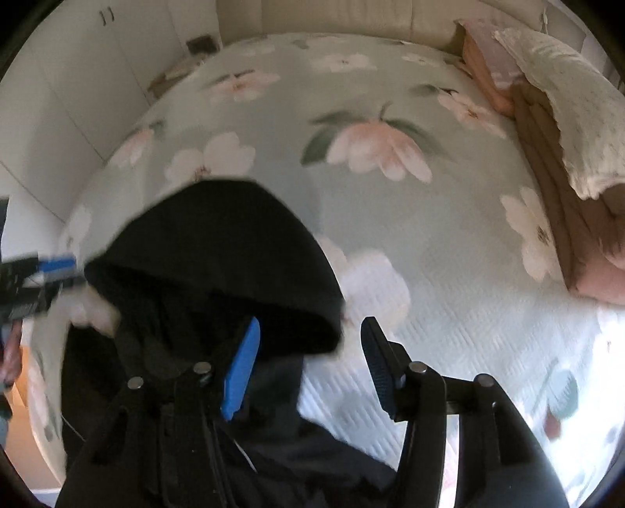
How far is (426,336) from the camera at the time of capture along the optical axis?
9.34 inches

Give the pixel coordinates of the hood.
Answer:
[219, 250]

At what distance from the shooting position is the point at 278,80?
50.0 cm

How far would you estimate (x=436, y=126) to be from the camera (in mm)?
384

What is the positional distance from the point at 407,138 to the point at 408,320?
0.318m

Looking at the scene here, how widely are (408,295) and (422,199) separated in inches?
5.70

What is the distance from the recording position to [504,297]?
24.3 centimetres

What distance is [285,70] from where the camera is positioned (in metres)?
0.529

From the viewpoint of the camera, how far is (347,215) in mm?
305

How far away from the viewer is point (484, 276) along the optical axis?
10.14 inches

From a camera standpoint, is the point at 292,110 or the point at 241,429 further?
the point at 292,110

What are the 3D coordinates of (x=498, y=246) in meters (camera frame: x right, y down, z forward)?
(0.273, -0.022, 0.273)

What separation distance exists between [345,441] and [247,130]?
51.2 cm

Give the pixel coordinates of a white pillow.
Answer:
(566, 109)

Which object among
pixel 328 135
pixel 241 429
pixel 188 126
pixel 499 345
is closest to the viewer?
pixel 241 429

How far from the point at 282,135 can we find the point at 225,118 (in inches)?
6.80

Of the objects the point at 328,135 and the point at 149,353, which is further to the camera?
the point at 328,135

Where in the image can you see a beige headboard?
[312,15]

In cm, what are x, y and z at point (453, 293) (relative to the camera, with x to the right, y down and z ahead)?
(17.2, 3.9, 25.3)

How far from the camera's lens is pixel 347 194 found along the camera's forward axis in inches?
12.58
